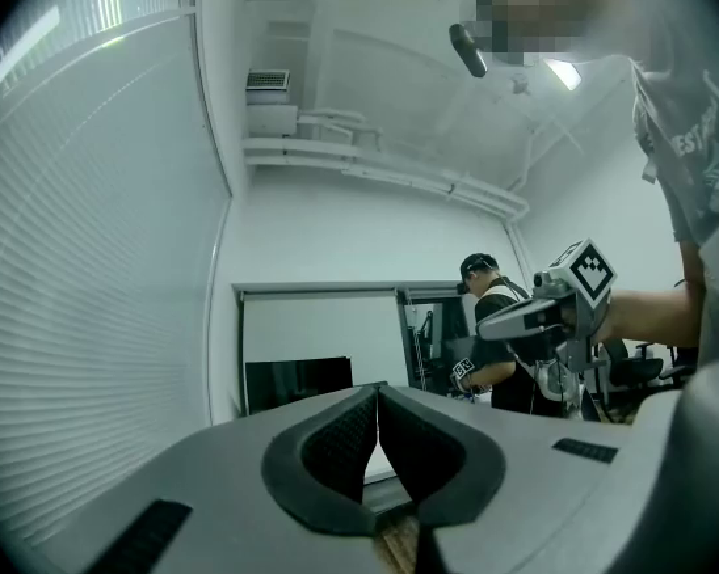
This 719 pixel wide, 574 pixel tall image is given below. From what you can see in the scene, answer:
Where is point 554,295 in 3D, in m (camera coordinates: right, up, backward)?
(0.244, -0.010, -0.182)

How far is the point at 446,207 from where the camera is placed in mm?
2268

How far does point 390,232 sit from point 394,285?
522 millimetres

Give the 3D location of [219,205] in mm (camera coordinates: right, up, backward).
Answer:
(-906, 526, -1098)

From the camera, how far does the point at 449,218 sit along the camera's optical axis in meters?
2.196

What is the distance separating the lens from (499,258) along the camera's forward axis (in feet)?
7.198

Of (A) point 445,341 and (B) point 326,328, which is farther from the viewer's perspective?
(A) point 445,341

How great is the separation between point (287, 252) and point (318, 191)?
0.746 metres

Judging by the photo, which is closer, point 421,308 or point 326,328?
point 326,328

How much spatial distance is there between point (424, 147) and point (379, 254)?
1409mm

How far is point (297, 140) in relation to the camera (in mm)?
1338

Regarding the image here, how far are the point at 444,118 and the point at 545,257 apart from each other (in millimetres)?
2210

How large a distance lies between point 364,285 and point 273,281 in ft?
2.299

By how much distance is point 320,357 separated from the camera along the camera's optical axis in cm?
140.4

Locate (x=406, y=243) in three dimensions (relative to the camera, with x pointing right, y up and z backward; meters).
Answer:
(0.443, 0.426, -1.837)

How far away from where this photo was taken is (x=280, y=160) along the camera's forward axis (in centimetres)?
147.0

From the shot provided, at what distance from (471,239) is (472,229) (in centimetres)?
18.9

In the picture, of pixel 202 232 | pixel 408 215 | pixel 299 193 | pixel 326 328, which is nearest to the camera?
pixel 202 232

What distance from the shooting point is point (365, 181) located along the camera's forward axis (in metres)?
2.049

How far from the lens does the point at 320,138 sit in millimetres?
1577

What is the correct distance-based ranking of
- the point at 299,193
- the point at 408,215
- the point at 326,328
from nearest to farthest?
the point at 326,328, the point at 299,193, the point at 408,215

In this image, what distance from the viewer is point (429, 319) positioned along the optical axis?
1867mm

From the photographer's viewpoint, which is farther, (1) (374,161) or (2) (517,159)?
(2) (517,159)
